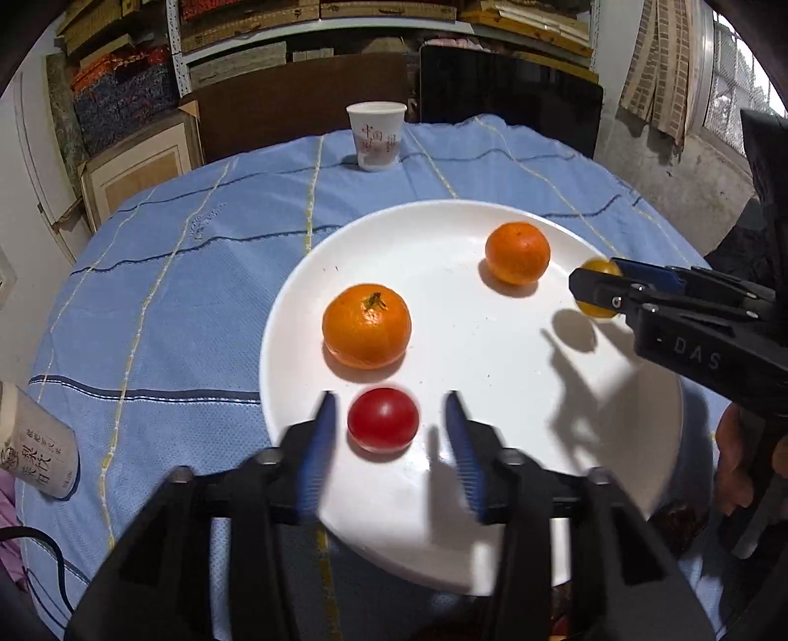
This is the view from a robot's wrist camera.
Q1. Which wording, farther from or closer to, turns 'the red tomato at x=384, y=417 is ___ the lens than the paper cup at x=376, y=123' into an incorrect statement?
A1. Farther from.

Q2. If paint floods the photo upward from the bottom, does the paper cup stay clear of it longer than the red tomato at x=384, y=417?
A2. Yes.

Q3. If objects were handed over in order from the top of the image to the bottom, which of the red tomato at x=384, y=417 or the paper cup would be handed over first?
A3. The paper cup.

